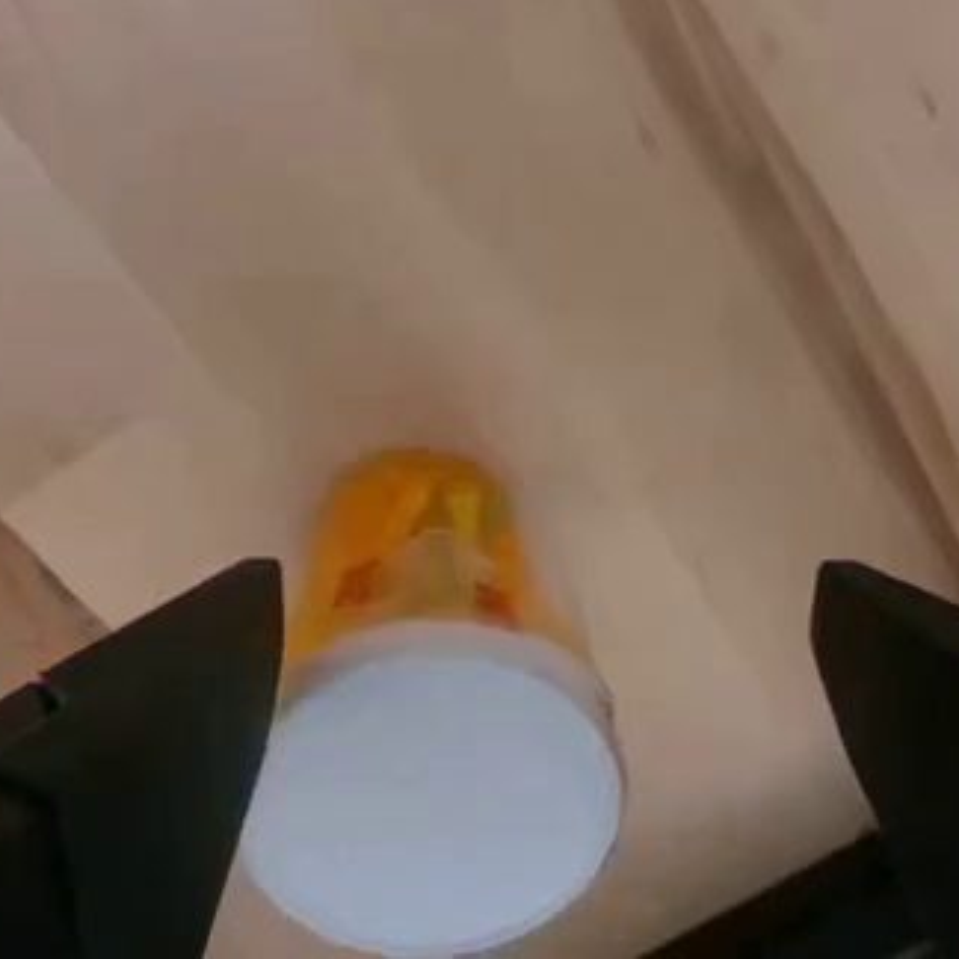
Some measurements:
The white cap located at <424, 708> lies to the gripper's left.
